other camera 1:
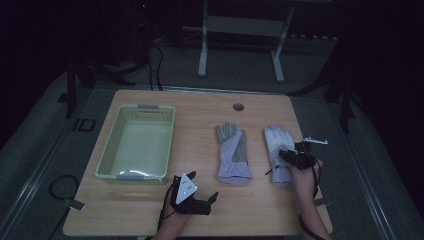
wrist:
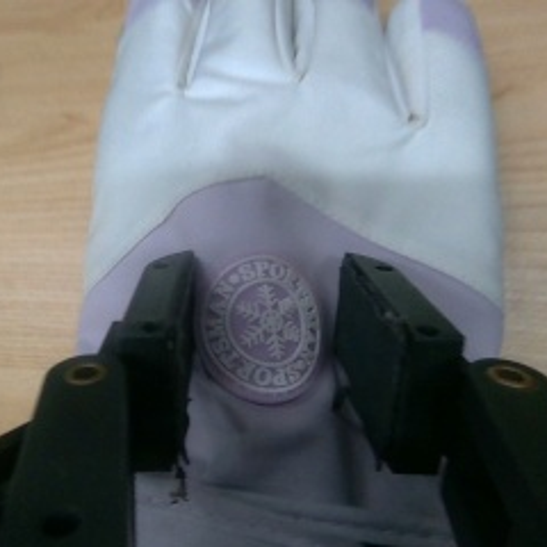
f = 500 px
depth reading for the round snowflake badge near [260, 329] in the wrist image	9.6 cm
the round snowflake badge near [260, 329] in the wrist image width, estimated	2.3 cm
